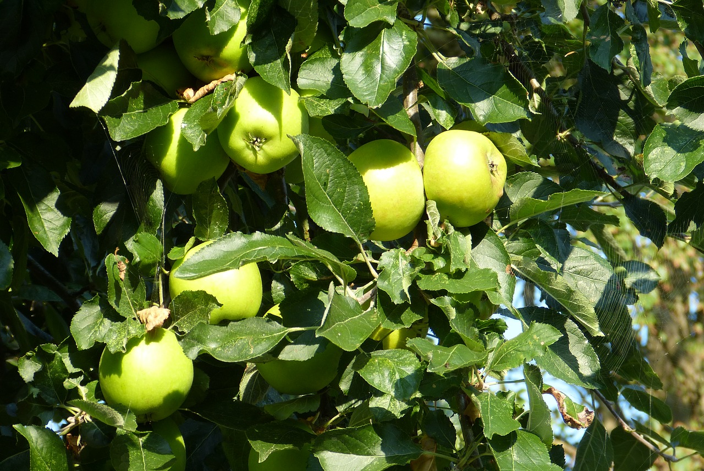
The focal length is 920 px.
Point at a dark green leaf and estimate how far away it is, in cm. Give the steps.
Location: (334, 189)
Opposite edges: (304, 135), (362, 242)
Span in pixels = sqrt((362 - 304)**2 + (242 - 135)**2) = 122 px
Real span ~ 8.2 cm
Distance = focal length * real span / span in pixels = 920 * 8.2 / 122 = 61.8 cm
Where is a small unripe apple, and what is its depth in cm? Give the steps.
Location: (391, 187)
Opposite edges: (379, 139), (402, 236)
Span in pixels = sqrt((402 - 379)**2 + (236 - 139)**2) = 100 px
Real span ~ 7.0 cm
Distance = focal length * real span / span in pixels = 920 * 7.0 / 100 = 64.4 cm
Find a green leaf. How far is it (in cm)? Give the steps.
Location: (256, 252)
Opposite edges: (174, 271), (351, 267)
Span in pixels = sqrt((351 - 174)**2 + (271 - 267)**2) = 177 px
Real span ~ 11.2 cm
Distance = focal length * real span / span in pixels = 920 * 11.2 / 177 = 58.2 cm
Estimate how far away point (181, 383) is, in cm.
65.1
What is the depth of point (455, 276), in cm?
61.7
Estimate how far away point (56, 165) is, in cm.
74.5
